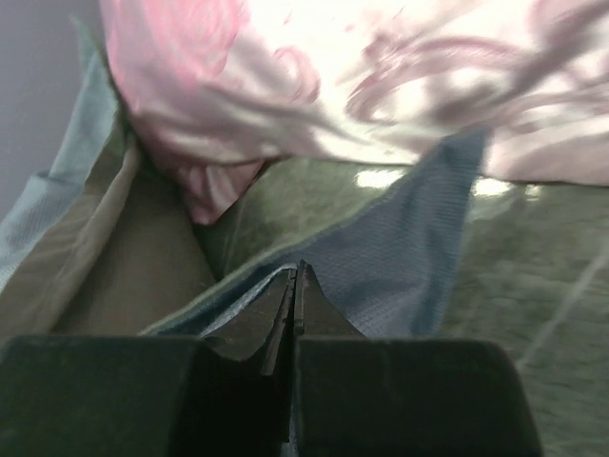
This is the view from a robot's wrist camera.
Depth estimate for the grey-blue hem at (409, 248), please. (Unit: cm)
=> 20.9
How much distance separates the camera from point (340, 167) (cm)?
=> 32.3
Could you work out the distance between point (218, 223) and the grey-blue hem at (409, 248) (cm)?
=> 27.6
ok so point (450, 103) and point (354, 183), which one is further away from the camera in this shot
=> point (354, 183)
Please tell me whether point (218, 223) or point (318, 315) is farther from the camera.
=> point (218, 223)
